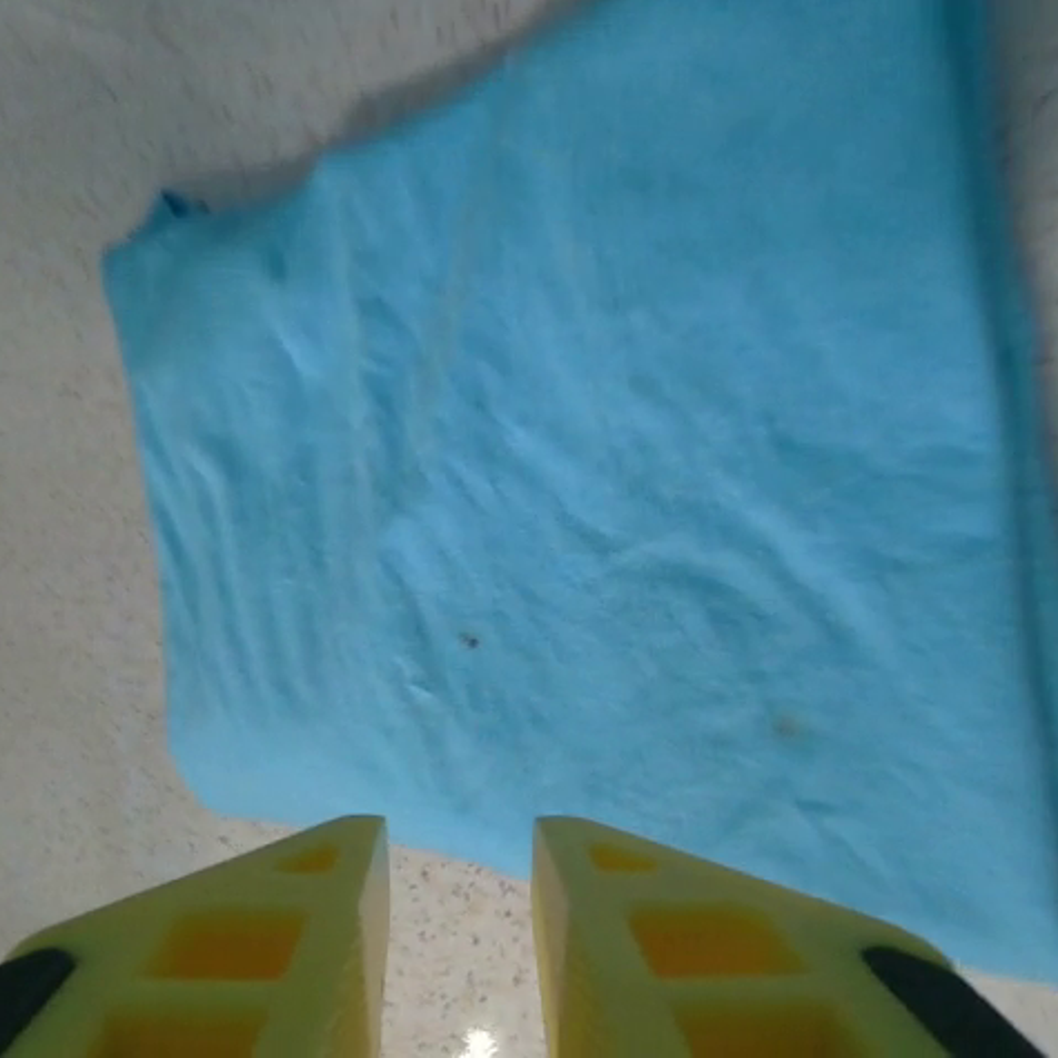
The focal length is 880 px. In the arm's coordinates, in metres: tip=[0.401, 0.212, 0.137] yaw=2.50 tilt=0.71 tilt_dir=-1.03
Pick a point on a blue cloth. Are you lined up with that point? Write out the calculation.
Blue cloth: pixel (593, 466)
Where the gripper would land if it went straight down: (786, 617)
Offset right in the image ≈ -0.043 m
Offset up in the image ≈ 0.028 m
Image right, in the arm's axes = (cos(yaw), sin(yaw)) = (cos(2.50), sin(2.50)) = (-0.801, 0.598)
Image up, in the arm's axes = (-sin(yaw), cos(yaw)) = (-0.598, -0.801)
Move = offset right · image right + offset up · image up = -0.043 · (-0.801, 0.598) + 0.028 · (-0.598, -0.801) = (0.018, -0.048) m
Target = tip + move = (0.401, 0.212) + (0.018, -0.048) = (0.419, 0.164) m
Length of the move = √(0.018² + (-0.048)²) = 0.051 m
Lined up (within 0.02 m)? 0.051 ≥ 0.02, so no
